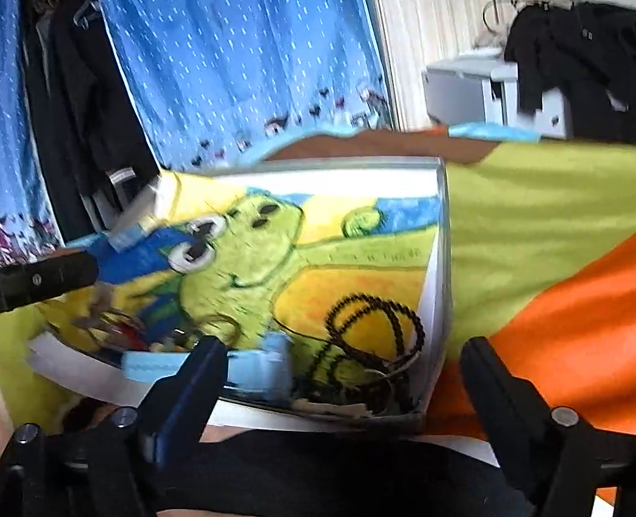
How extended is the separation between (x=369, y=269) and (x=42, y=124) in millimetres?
1101

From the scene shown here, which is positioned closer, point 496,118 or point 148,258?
point 148,258

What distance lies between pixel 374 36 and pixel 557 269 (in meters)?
0.872

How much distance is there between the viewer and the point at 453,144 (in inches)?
16.38

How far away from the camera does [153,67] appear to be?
817 mm

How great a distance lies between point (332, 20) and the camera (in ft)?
2.543

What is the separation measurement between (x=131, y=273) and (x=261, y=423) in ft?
0.761

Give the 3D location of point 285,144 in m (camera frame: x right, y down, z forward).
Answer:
(-0.047, -0.158, 0.503)

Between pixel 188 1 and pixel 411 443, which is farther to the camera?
pixel 188 1

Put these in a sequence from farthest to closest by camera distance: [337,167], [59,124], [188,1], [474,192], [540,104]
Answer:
[59,124], [188,1], [540,104], [337,167], [474,192]

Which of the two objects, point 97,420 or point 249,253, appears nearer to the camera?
point 97,420

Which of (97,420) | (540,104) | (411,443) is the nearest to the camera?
(411,443)

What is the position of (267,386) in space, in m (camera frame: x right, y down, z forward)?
(-0.028, 0.069, 0.192)

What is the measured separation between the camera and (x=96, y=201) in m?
1.029

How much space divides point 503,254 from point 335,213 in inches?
6.43

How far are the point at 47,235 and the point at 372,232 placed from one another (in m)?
1.140

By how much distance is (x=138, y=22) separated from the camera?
75.5cm

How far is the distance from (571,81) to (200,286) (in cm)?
68.7

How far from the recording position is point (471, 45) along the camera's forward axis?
869 millimetres

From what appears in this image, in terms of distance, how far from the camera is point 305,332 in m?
0.268

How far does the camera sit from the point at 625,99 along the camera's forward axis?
463 mm

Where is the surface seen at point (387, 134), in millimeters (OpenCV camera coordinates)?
(93, -168, 480)

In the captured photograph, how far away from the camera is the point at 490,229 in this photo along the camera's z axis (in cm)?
29.7
